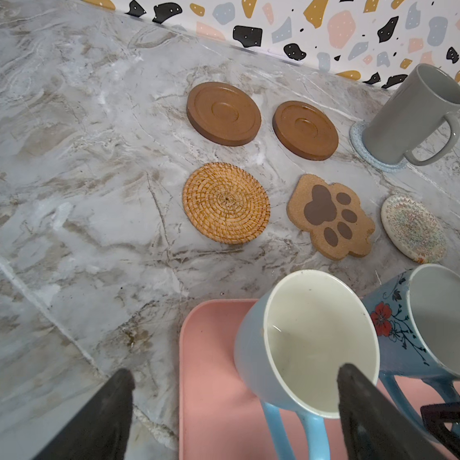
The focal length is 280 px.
Taking max over x of the image's centre point and the plain light blue mug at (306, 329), which would be picked, the object or the centre?
Options: the centre | the object
the object
Would a small pan to the left move the cork paw coaster at (325, 207) closer to the edge of the picture?
Options: no | yes
yes
Say the plain light blue mug is blown leftward. Does it drift toward the edge or the middle of the image?
Options: the middle | the edge
the middle
